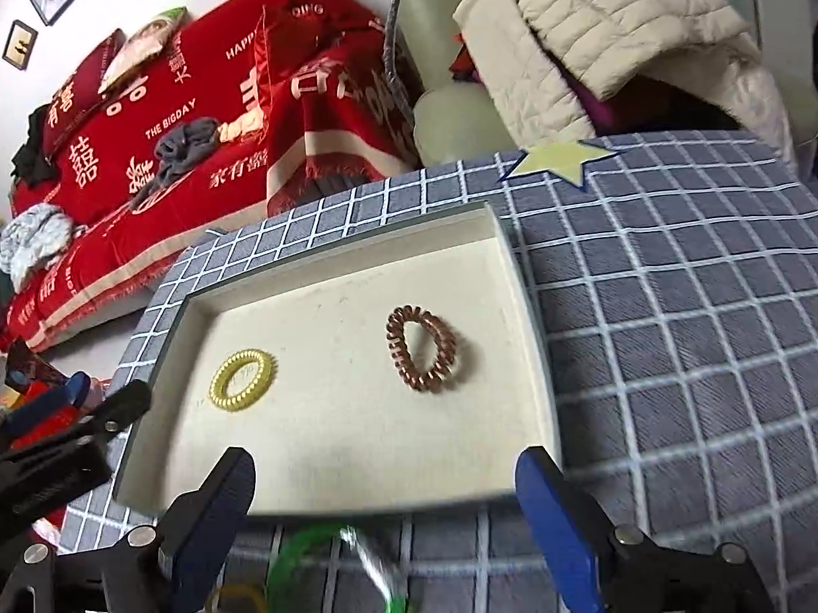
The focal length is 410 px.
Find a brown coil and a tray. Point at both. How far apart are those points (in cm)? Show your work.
Brown coil: at (429, 380), depth ≈ 23.7 cm
Tray: at (337, 437), depth ≈ 24.1 cm
Gap across the image ≈ 6.5 cm
Depth gap = 24.1 - 23.7 = 0.4 cm
Distance = sqrt(gap across the image^2 + depth gap^2) = sqrt(6.5^2 + 0.4^2) = 6.5 cm
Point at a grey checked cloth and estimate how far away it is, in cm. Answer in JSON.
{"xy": [697, 273], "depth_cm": 21.3}
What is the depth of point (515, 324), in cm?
24.7
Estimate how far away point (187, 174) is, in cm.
112.4
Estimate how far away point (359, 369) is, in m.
0.268
